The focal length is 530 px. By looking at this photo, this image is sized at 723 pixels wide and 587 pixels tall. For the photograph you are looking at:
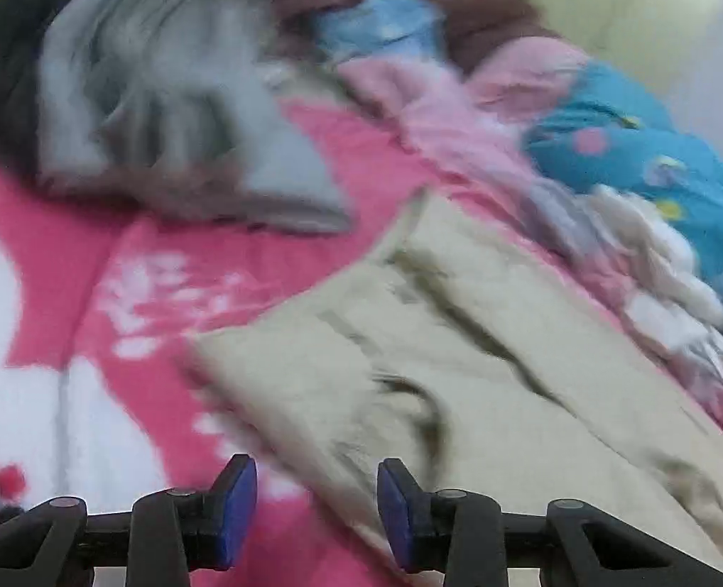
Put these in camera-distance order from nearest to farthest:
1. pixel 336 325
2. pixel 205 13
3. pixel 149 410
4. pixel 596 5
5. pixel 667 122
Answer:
pixel 149 410, pixel 336 325, pixel 205 13, pixel 667 122, pixel 596 5

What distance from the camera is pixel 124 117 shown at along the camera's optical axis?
202 millimetres

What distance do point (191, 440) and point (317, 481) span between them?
0.044 m

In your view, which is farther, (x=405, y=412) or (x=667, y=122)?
(x=667, y=122)

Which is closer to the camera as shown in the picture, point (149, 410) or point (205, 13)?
point (149, 410)

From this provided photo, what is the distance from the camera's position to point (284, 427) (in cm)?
17.5

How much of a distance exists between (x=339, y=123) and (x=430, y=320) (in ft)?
1.170

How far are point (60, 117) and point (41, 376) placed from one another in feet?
0.413

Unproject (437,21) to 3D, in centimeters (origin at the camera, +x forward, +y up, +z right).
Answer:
(90.8, 51.6, 15.0)

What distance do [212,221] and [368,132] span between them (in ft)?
1.288

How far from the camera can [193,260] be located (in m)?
0.248

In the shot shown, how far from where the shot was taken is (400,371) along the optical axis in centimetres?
24.7

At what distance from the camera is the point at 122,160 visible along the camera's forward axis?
20.4 cm

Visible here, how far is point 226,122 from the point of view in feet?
0.856

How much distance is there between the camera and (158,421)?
16.3 centimetres

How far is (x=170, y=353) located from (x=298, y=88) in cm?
50.9

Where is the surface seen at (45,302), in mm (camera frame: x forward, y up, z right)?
(173, -1, -117)

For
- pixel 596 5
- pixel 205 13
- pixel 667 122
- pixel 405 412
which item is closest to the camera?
pixel 405 412

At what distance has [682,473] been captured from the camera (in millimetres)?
313

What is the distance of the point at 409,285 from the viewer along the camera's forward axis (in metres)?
0.339

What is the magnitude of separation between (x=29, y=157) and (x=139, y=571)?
21.7 cm

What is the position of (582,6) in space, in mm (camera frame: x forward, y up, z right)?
(1676, 1098, 847)

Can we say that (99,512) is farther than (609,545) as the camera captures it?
Yes
